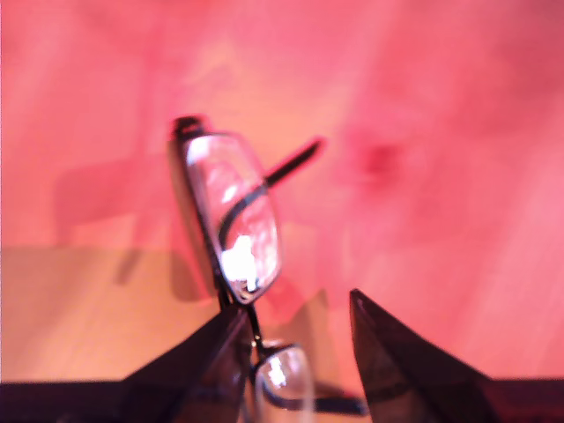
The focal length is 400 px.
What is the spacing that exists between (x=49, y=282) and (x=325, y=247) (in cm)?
9.7

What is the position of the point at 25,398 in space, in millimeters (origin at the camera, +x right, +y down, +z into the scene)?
(-37, 26, 56)

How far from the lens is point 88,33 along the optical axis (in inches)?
5.23

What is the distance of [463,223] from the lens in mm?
168

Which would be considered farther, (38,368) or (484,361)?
(484,361)

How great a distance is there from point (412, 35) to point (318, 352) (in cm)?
13.1

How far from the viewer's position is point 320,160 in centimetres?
15.3

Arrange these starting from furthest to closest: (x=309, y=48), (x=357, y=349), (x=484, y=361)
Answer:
(x=484, y=361)
(x=309, y=48)
(x=357, y=349)

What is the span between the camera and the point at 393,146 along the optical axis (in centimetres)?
16.0

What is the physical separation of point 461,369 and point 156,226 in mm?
104

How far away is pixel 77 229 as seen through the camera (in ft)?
0.441

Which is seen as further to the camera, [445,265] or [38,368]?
[445,265]

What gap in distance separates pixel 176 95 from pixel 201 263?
60mm

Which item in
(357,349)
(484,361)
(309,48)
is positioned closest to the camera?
(357,349)

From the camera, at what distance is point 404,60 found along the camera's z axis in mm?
160

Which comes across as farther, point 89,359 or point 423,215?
point 423,215

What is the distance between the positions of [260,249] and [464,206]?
91 mm

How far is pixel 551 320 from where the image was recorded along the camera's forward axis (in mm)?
179

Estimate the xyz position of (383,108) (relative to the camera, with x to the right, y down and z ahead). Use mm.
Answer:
(38, -43, 158)

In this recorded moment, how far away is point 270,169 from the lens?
14.9cm

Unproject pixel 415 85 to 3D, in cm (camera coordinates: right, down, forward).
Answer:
(5.1, -5.3, 16.1)

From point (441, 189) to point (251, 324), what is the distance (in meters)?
0.096

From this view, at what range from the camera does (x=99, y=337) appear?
5.40 inches
